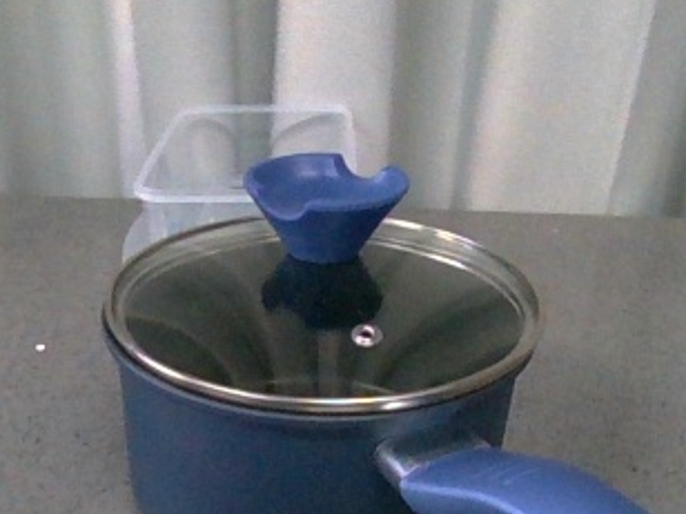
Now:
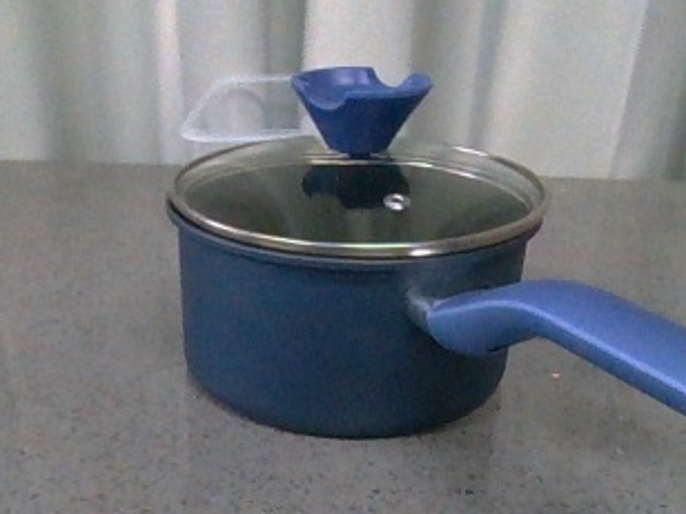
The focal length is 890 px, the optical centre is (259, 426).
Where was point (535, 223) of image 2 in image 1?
[526, 355]
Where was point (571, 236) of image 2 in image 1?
[564, 295]
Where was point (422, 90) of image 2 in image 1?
[396, 195]
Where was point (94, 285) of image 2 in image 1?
[37, 368]
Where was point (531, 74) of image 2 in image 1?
[521, 104]
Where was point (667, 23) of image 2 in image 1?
[669, 50]
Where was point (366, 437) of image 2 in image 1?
out of view
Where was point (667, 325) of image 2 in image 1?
out of view
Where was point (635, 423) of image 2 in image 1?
out of view
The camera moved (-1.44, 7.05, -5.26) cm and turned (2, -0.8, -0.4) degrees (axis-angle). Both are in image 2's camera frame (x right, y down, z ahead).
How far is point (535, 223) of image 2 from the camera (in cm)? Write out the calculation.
Match in image 1: (526, 355)
Lens distortion: small
Without the rotation = (526, 355) rotated by (-2, 0.8, 0.4) degrees = (539, 388)
Shift in y = 388 - 223 = 165 px
Pixels from centre = 388 - 426 = -38 px
Depth = (focal length * move down - pixels from centre * move ahead) / shift = (890 * 7.05 - (-38) * (-5.26)) / 165 = (6274.5 - 199.88) / 165 = 6074.62 / 165 = 36.8 cm
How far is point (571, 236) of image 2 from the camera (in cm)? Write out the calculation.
Match in image 1: (564, 295)
Lens distortion: small
Without the rotation = (564, 295) rotated by (-2, 0.8, 0.4) degrees = (577, 328)
Shift in y = 328 - 236 = 92 px
Pixels from centre = 328 - 426 = -98 px
Depth = (focal length * move down - pixels from centre * move ahead) / shift = (890 * 7.05 - (-98) * (-5.26)) / 92 = (6274.5 - 515.48) / 92 = 5759.02 / 92 = 62.6 cm
